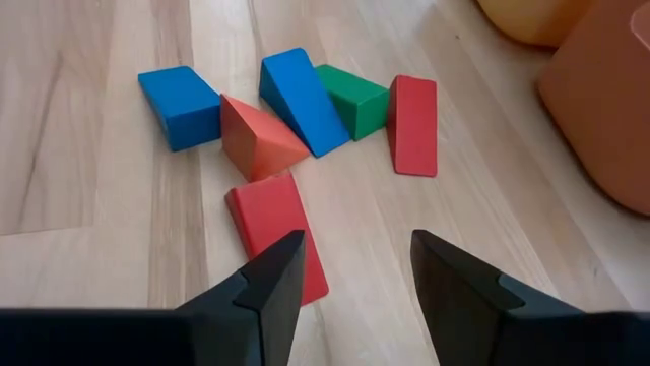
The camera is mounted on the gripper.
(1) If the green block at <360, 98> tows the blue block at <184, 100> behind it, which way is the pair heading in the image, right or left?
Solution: right
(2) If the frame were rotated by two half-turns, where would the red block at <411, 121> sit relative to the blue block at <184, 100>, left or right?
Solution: right
